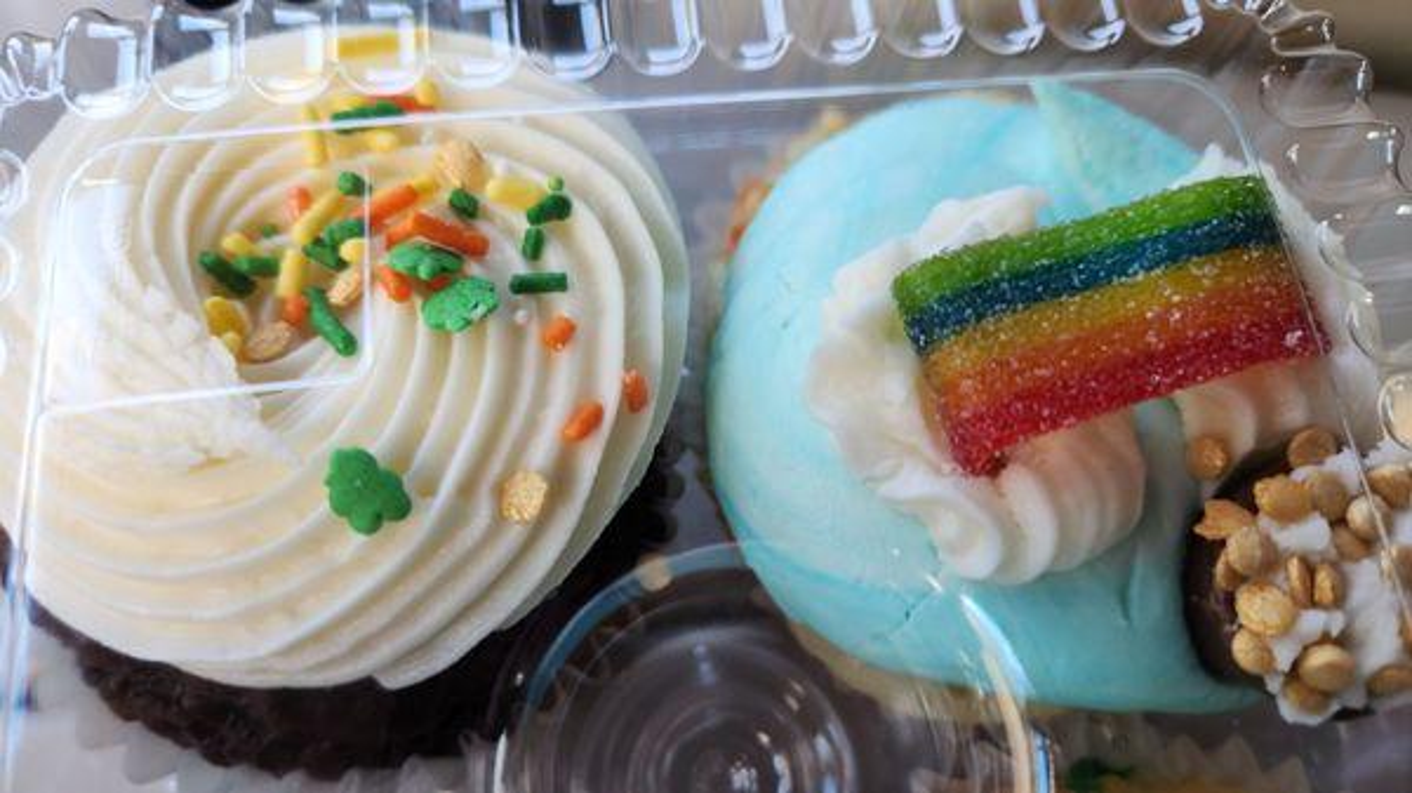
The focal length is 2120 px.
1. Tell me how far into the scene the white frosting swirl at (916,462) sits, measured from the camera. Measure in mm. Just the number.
224
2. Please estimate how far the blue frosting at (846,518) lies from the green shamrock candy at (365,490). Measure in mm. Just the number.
51
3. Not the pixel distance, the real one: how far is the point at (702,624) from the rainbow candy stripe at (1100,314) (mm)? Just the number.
56
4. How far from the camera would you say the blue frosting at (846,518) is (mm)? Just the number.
228
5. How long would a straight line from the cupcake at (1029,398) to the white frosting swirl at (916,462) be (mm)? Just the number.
14
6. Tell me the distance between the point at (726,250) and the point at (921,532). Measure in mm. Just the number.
45
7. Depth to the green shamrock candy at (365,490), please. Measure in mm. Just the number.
219
